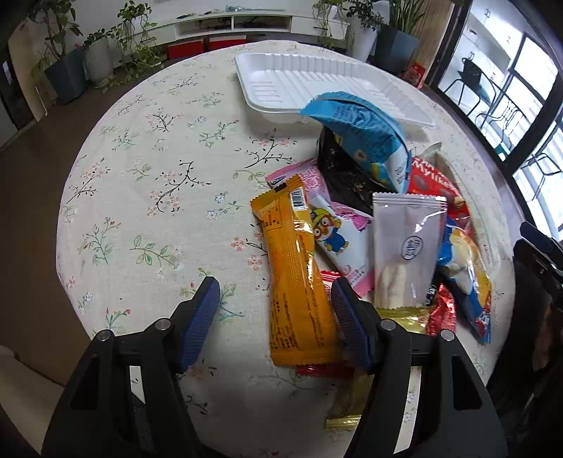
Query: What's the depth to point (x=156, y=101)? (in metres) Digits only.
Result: 0.24
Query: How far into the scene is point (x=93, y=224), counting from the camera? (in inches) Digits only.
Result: 6
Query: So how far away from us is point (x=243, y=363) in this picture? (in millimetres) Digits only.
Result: 114
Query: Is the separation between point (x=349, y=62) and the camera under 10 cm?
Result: no
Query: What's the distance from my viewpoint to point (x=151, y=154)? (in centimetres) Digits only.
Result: 19
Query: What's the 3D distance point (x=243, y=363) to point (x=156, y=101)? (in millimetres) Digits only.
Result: 325
